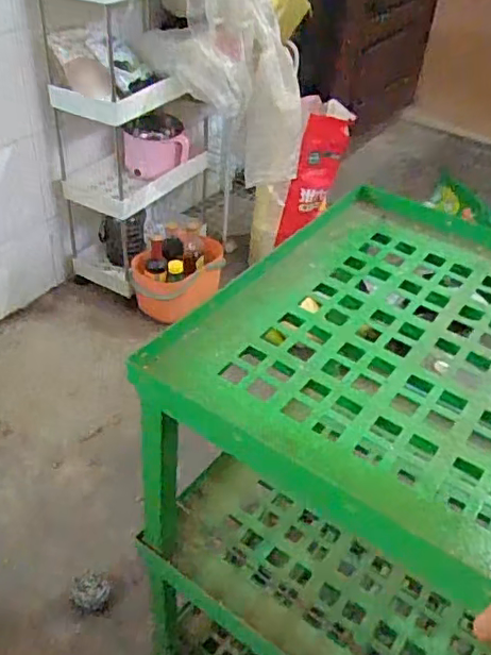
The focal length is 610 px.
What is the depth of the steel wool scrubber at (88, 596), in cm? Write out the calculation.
Endpoints: (69, 593), (113, 593)
True size ≈ 8.0 cm
Size in pixels = 113 - 69 = 44 px
Distance = focal length · true size / size in pixels = 610 · 8.0 / 44 = 110.9 cm
